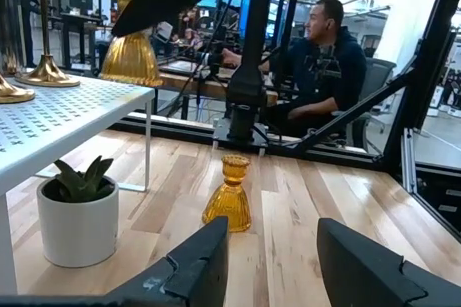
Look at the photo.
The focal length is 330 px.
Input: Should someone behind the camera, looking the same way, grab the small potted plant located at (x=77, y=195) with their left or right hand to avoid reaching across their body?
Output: Left
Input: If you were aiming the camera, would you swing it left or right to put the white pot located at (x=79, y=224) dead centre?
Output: Left
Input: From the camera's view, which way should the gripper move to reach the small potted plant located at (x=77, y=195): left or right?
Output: Left
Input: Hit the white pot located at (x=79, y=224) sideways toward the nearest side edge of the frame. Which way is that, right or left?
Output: Left
